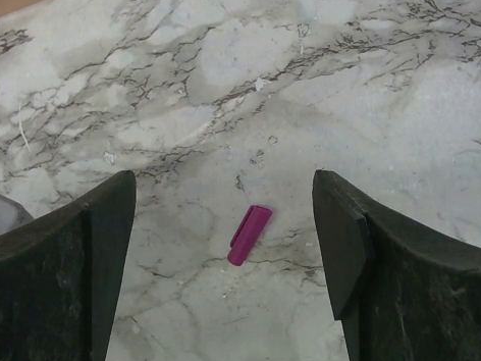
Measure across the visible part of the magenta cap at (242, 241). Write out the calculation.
True span ≈ 4.1 cm
Edge pixels: (231, 262), (262, 207)
Span in the image = √((262 − 231)² + (262 − 207)²) = 63 px
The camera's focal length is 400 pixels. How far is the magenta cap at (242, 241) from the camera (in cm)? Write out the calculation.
Depth = focal length × true span / span in the image = 400 × 4.1 / 63 = 26.0 cm
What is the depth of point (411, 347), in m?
0.071
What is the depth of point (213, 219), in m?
0.268
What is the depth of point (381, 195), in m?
0.238
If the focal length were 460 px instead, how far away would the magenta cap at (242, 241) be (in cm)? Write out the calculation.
Depth = focal length × true span / span in the image = 460 × 4.1 / 63 = 29.9 cm
